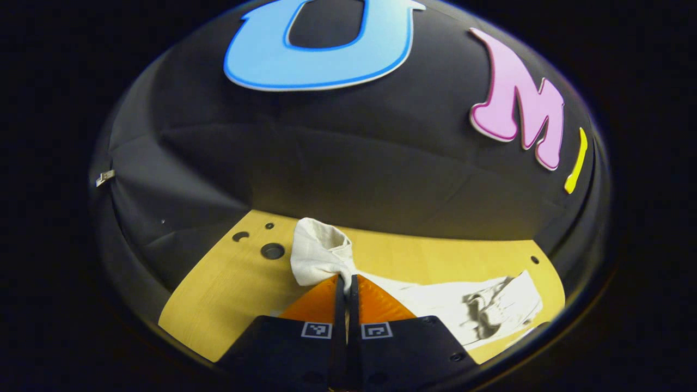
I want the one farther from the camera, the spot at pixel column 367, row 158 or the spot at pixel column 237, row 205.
the spot at pixel column 237, row 205
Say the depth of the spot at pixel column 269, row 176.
31.5 cm
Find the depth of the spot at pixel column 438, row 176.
26.6 cm
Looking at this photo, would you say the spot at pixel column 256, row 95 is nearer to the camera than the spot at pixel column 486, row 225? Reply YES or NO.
YES
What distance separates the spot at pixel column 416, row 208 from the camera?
32.9 cm
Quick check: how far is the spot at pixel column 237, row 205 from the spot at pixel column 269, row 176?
18.9 cm
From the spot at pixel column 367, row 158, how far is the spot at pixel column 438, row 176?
12.7 cm
